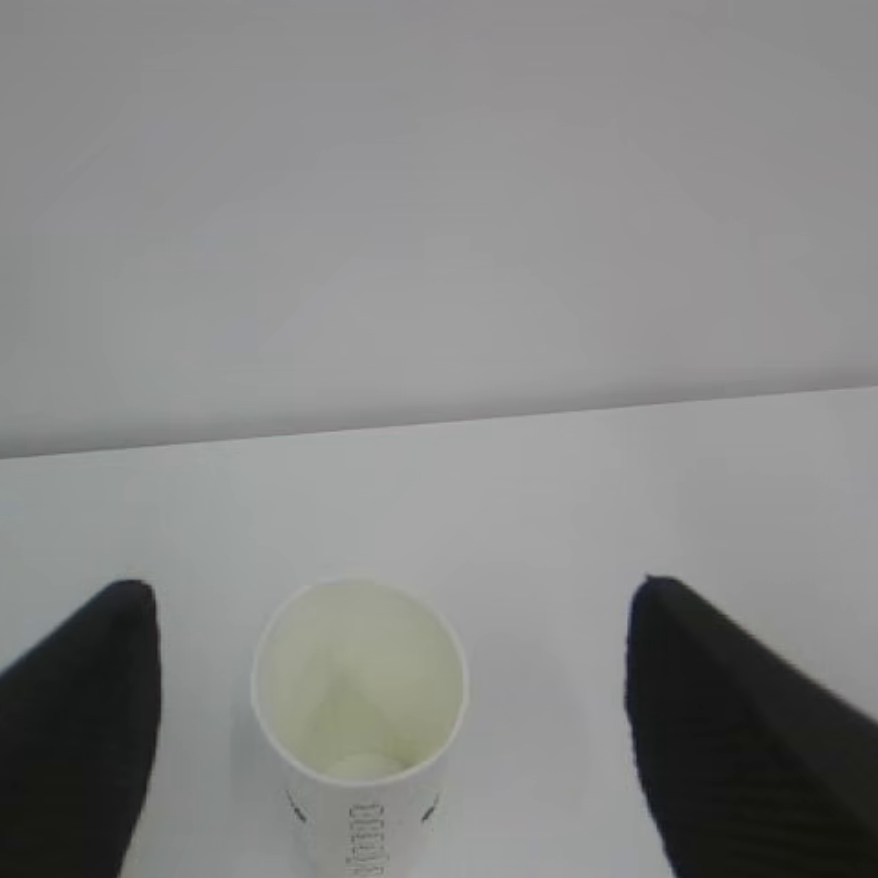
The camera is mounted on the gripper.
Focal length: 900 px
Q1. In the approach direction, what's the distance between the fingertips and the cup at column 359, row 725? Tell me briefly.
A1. Looks like 24.2 cm.

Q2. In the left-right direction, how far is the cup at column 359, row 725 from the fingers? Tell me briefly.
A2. Looks like 1.1 cm to the left.

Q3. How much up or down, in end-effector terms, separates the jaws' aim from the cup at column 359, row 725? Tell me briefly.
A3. Roughly 21.9 cm down.

